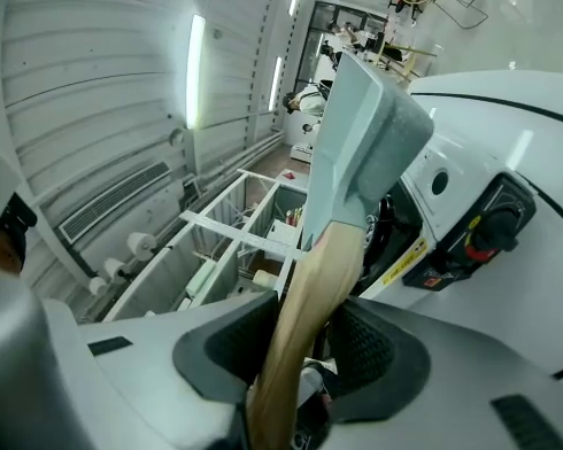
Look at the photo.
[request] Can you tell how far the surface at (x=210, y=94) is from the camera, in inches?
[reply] Somewhere near 82.1in.
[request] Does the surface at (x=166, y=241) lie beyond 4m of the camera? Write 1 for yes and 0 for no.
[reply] 0
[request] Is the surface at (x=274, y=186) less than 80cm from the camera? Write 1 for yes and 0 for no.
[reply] 0
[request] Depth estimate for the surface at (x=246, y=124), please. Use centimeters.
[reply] Depth: 333.7cm.
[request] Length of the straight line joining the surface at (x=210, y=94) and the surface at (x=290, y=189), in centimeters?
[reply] They're about 187.2cm apart.
